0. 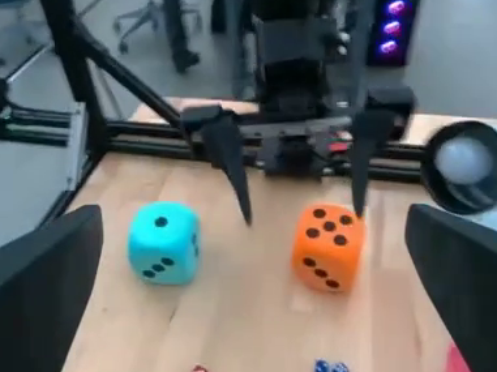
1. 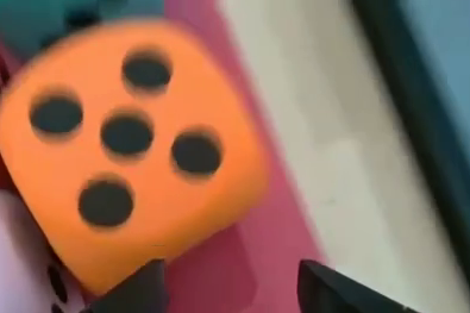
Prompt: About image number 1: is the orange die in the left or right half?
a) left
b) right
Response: a

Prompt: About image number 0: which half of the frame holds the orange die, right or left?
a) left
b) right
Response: b

